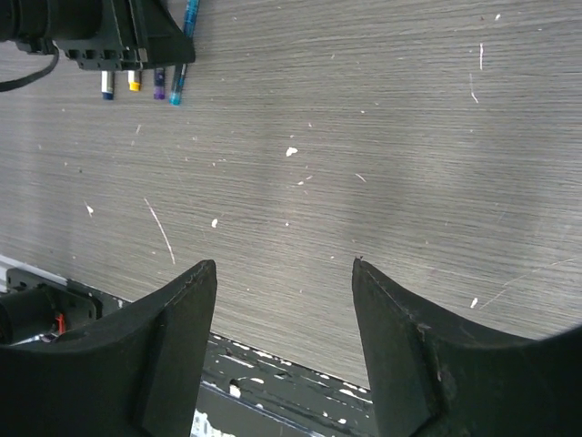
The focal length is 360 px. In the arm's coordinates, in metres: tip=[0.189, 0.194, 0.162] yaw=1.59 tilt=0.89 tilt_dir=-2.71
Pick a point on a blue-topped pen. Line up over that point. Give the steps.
Blue-topped pen: at (188, 34)
Going straight down, the gripper lands at: (369, 230)
Gap right in the image ≈ -0.168 m
Gap up in the image ≈ 0.178 m
Image right, in the arm's axes = (cos(yaw), sin(yaw)) = (cos(1.59), sin(1.59)) = (-0.019, 1.000)
Image up, in the arm's axes = (-sin(yaw), cos(yaw)) = (-1.000, -0.019)
Move = gap right × image right + gap up × image up = -0.168 × (-0.019, 1.000) + 0.178 × (-1.000, -0.019) = (-0.175, -0.171) m
New position = tip + move = (0.189, 0.194) + (-0.175, -0.171) = (0.014, 0.023) m
Distance to move = √((-0.175)² + (-0.171)²) = 0.245 m
Lined up to begin with (within 0.02 m)? 0.245 ≥ 0.02, so no
